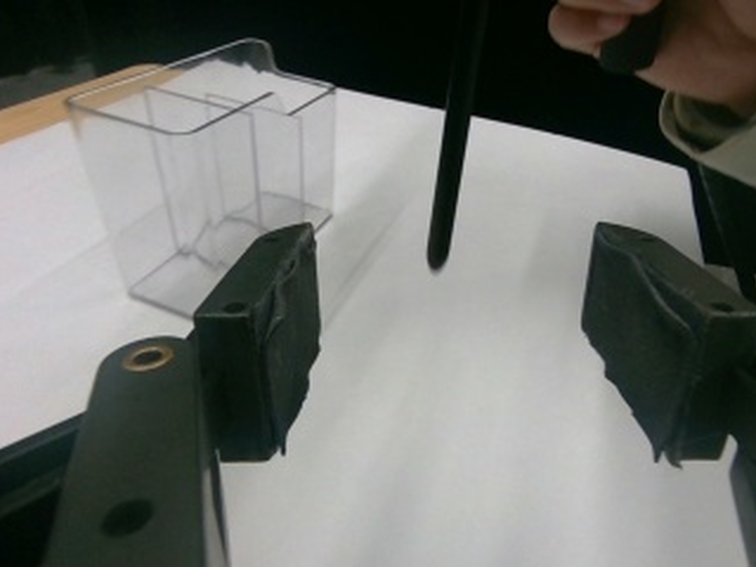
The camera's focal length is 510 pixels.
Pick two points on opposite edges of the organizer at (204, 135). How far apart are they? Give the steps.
True size ≈ 12.9 cm
Opposite edges: (101, 215), (332, 138)
Size in the image = √((332 − 101)² + (215 − 138)²) = 243 px
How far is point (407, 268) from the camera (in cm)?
31.5
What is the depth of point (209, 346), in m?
0.075
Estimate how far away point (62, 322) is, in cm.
25.0
